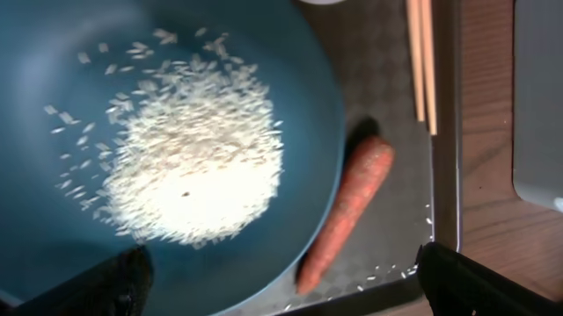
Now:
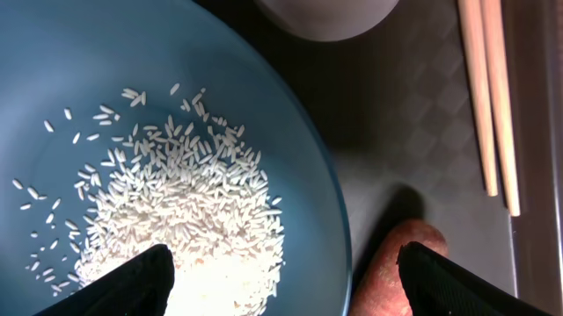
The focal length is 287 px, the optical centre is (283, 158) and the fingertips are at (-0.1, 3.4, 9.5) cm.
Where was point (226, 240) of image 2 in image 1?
[242, 151]
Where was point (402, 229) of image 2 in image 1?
[367, 141]
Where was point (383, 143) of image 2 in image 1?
[353, 83]
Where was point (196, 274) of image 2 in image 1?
[218, 177]
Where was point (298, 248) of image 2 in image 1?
[297, 158]
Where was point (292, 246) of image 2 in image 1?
[291, 157]
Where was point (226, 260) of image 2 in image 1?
[242, 166]
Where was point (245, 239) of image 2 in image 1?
[256, 151]
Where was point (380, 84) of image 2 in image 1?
[351, 39]
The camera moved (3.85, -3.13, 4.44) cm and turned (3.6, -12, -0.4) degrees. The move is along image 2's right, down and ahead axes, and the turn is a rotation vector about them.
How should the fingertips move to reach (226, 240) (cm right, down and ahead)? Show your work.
Same point in image 1: (242, 151)
Lens distortion: small
With the camera's turn undone = (242, 151) rotated by (-3.6, 12, 0.4) degrees = (302, 169)
Parallax in x = 302 - 226 = 76 px
Pixels from centre = 302 - 283 = 19 px
Depth = (focal length * move right - pixels from centre * move ahead) / parallax = (287 * 3.85 - 19 * 4.44) / 76 = (1104.95 - 84.36) / 76 = 1020.59 / 76 = 13.4 cm
Right of the camera = (x - centre x) * depth / focal length = (226 - 283) * 13.4 / 287 = -2.7 cm
Down from the camera = (y - centre y) * depth / focal length = (240 - 158) * 13.4 / 287 = 3.8 cm
Offset = (right, down, depth) - fingertips = (-2.7, 3.8, 13.4) - (-0.1, 3.4, 9.5) = (-2.6, 0.4, 3.9) cm
Between the fingers? no
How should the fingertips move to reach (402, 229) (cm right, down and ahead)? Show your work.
Same point in image 1: (367, 141)
Lens distortion: small
With the camera's turn undone = (367, 141) rotated by (-3.6, 12, 0.4) degrees = (437, 159)
Parallax in y = 159 - 229 = -70 px
Pixels from centre = 159 - 158 = 1 px
Depth = (focal length * move down - pixels from centre * move ahead) / parallax = (287 * (-3.13) - 1 * 4.44) / (-70) = (-898.31 - 4.44) / (-70) = -902.75 / (-70) = 12.9 cm
Right of the camera = (x - centre x) * depth / focal length = (402 - 283) * 12.9 / 287 = 5.3 cm
Down from the camera = (y - centre y) * depth / focal length = (229 - 158) * 12.9 / 287 = 3.2 cm
Offset = (right, down, depth) - fingertips = (5.3, 3.2, 12.9) - (-0.1, 3.4, 9.5) = (5.4, -0.2, 3.4) cm
Between the fingers? no
